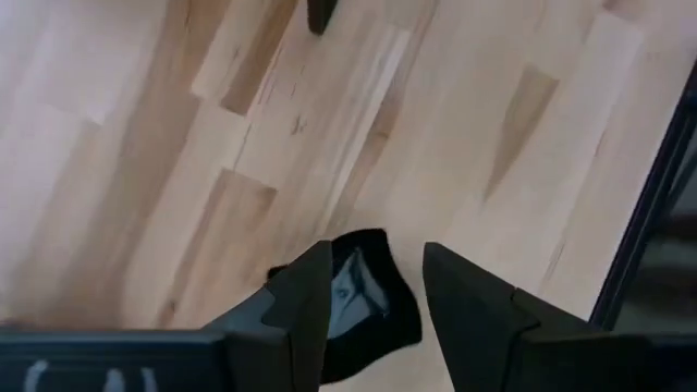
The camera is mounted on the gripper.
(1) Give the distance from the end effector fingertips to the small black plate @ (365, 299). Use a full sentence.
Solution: Right now, the small black plate @ (365, 299) is 16.7 cm from the gripper tips.
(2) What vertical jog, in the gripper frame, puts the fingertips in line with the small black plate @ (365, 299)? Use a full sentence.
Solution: For the arm to point straight at the small black plate @ (365, 299), its up/down shift in gripper coordinates is 10.7 cm down.
